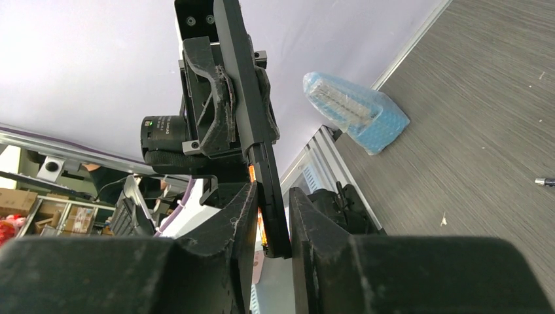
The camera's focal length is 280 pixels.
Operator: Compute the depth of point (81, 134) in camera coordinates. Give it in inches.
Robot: approximately 25.6 inches
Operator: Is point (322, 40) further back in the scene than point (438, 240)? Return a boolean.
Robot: true
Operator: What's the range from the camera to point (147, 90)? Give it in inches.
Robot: approximately 24.2 inches
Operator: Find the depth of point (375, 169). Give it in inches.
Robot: approximately 23.3 inches
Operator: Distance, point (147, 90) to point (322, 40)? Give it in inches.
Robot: approximately 15.8 inches
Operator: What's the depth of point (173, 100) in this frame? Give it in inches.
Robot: approximately 25.4 inches
